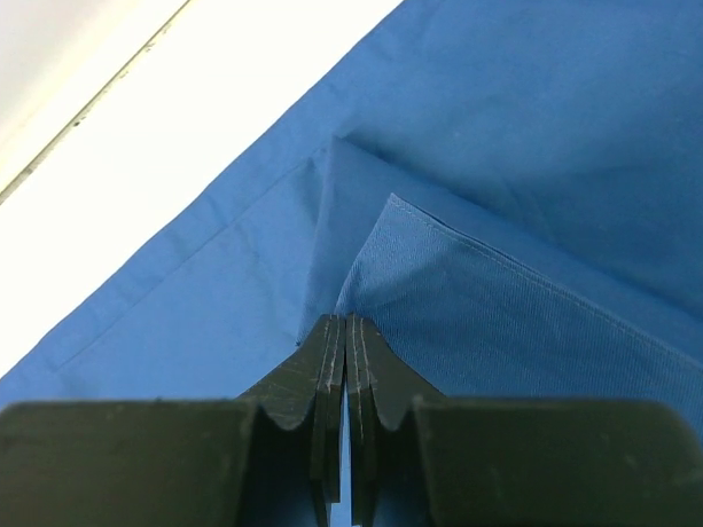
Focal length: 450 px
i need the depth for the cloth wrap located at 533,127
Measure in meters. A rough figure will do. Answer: 0.20
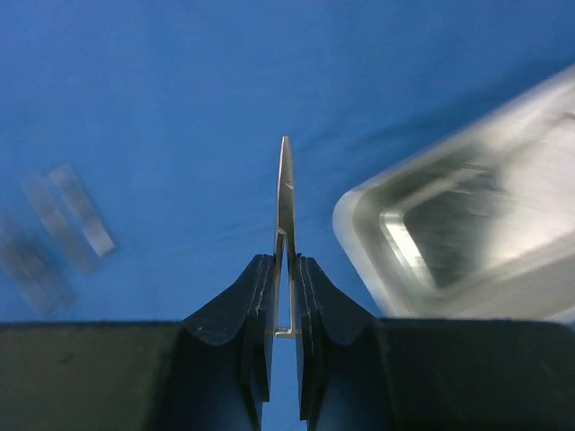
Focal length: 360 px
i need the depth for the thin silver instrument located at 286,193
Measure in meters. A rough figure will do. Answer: 0.13
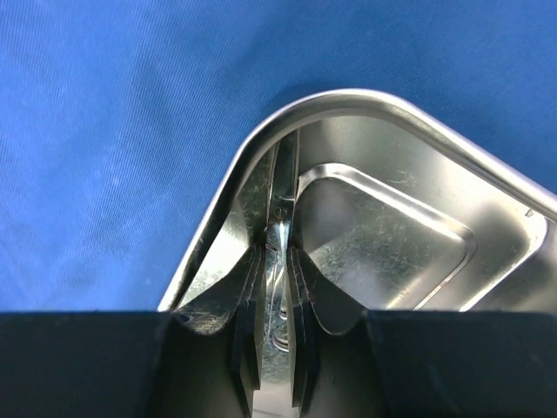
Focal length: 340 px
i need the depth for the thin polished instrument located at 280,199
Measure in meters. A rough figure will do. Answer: 0.13
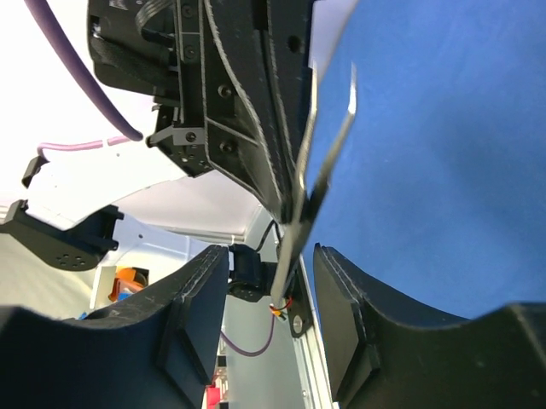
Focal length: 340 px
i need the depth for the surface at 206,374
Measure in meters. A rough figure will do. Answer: 0.10
